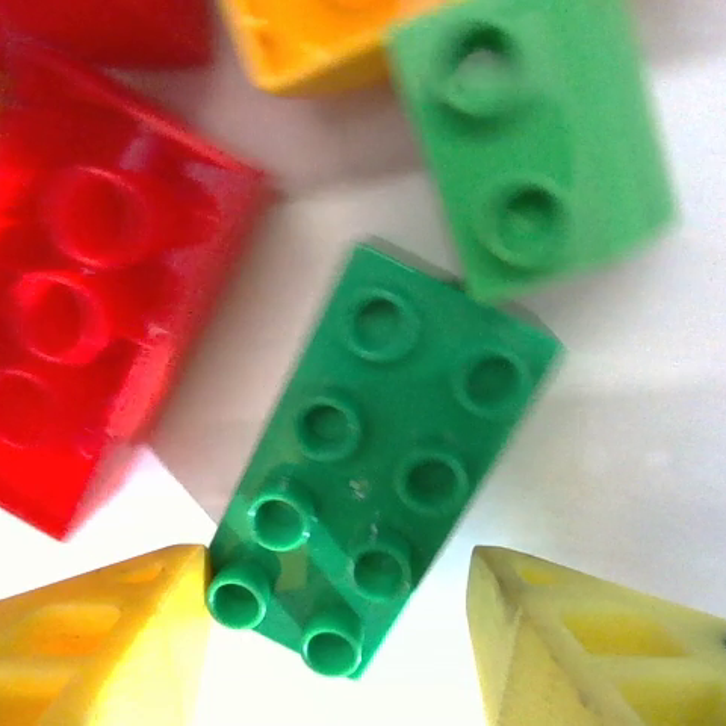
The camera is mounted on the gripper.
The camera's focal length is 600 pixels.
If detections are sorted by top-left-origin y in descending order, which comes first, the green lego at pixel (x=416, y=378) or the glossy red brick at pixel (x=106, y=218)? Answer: the green lego
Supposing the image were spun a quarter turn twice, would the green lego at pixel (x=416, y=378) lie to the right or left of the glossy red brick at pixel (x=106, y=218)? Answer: left
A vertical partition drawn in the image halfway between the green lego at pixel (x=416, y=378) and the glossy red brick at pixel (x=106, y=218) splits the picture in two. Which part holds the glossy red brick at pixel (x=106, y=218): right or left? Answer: left
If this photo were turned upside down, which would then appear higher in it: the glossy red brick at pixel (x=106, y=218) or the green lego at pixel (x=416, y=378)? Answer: the green lego
